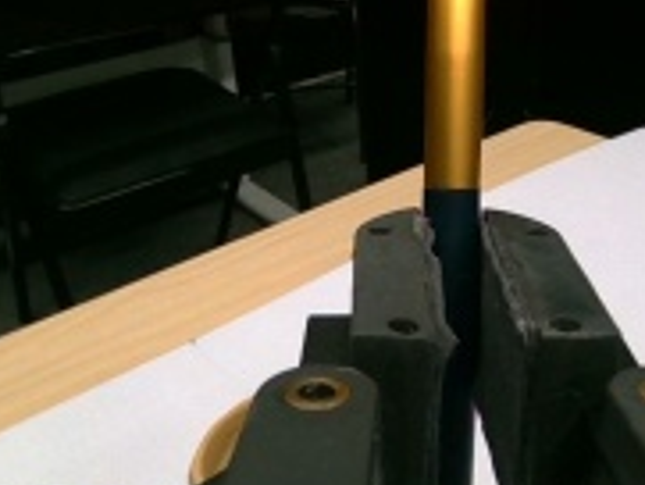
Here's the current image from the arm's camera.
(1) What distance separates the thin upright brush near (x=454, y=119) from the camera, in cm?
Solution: Close to 9.0 cm.
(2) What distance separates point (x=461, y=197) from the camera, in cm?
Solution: Close to 9.3 cm.
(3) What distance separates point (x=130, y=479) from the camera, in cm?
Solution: Close to 31.8 cm.
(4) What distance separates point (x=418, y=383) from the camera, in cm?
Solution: Close to 7.8 cm.
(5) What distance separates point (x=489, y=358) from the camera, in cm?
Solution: Close to 9.3 cm.
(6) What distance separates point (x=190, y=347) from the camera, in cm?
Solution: Close to 39.1 cm.
